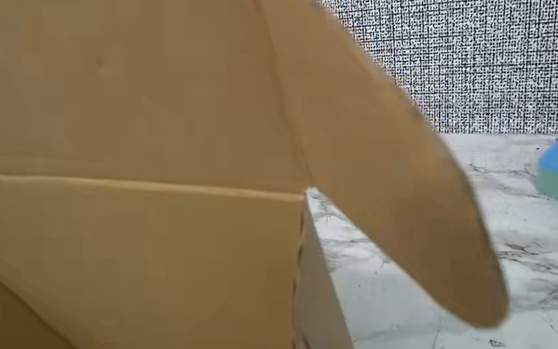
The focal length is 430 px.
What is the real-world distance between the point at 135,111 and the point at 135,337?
0.116m

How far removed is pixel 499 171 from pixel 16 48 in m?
0.434

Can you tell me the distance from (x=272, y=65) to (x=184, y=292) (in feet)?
0.298

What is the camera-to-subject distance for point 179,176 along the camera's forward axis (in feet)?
0.319

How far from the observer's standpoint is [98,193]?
4.34 inches

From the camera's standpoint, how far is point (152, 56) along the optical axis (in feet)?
0.236

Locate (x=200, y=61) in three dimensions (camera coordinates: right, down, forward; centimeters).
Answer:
(-1.3, -1.8, 7.0)

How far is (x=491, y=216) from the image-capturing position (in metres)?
0.367

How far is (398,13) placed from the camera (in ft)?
1.659

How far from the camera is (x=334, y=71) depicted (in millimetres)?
63

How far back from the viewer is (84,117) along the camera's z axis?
8.9cm

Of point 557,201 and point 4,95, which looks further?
point 557,201

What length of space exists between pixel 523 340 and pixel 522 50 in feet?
1.099

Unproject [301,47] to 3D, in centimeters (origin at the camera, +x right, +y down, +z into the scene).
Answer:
(0.3, -1.8, 6.3)

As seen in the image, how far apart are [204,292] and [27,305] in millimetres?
93

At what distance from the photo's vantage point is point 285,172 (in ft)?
0.280

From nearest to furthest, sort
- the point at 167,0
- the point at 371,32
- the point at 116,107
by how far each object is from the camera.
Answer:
1. the point at 167,0
2. the point at 116,107
3. the point at 371,32

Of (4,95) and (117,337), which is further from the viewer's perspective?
(117,337)

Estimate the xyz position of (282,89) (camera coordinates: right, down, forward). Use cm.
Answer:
(0.1, -1.3, 6.9)

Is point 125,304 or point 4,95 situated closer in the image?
point 4,95

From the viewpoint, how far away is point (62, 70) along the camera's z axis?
8.0cm

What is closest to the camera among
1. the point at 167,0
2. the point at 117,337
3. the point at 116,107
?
the point at 167,0

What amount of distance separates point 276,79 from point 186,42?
0.015m
